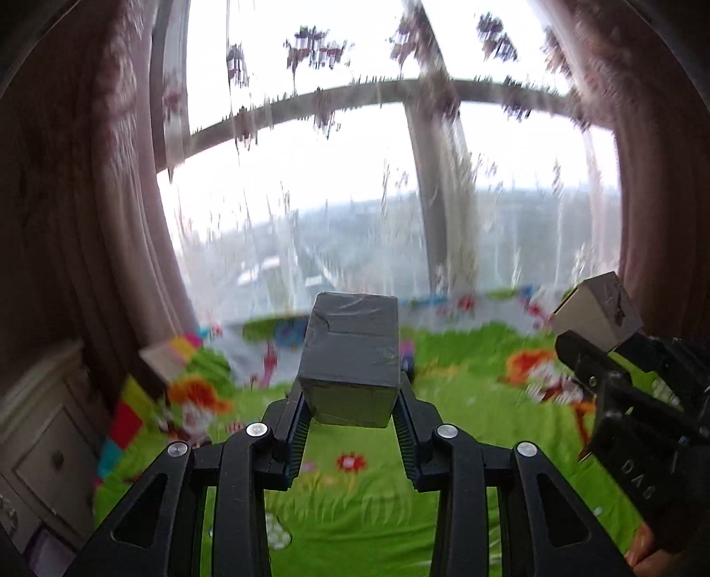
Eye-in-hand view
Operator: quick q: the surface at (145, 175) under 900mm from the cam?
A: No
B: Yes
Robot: B
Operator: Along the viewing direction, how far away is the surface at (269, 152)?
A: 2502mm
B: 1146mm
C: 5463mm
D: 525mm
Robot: D
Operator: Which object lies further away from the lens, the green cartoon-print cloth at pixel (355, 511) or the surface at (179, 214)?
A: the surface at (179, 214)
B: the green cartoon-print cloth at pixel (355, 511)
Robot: A
